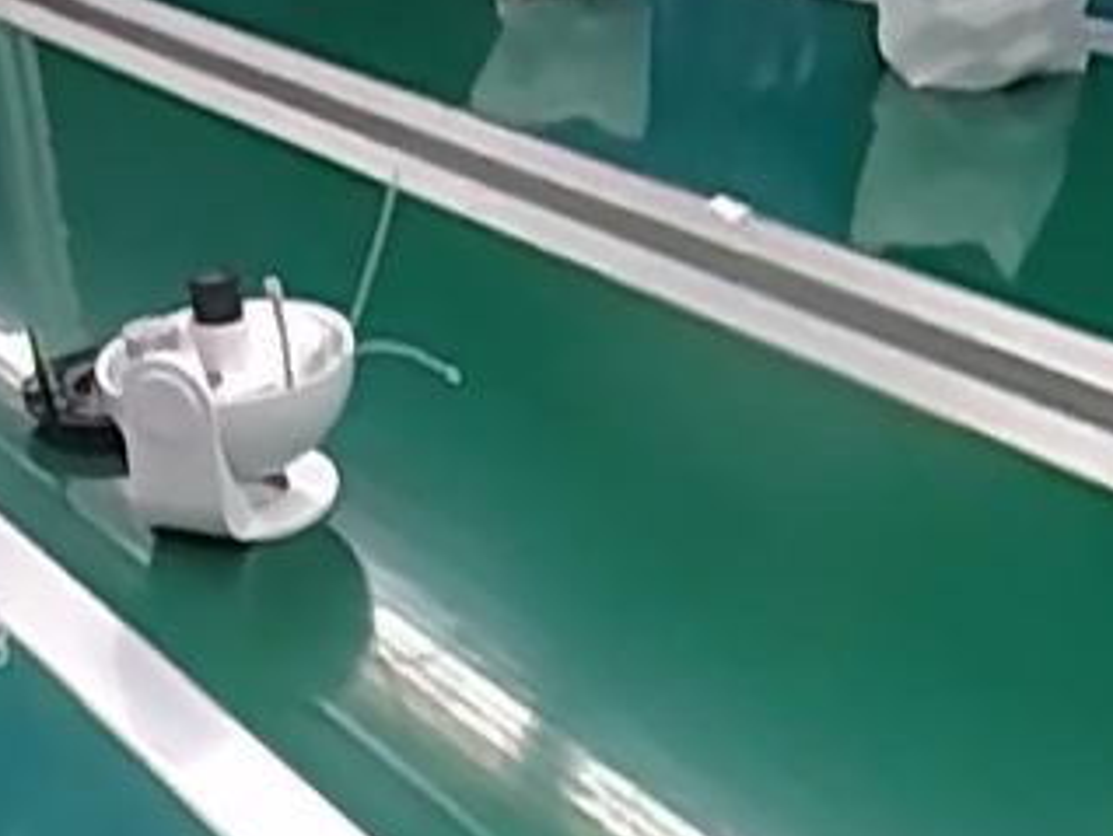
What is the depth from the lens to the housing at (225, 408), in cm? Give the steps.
Edge pixels: (217, 270), (217, 541)
Physical span parallel to the image plane ≈ 12.8 cm
Apparent span = 541 − 270 = 271 px
Focal length ≈ 1960 px
Distance = focal length × physical span / apparent span = 1960 × 12.8 / 271 = 92.6 cm
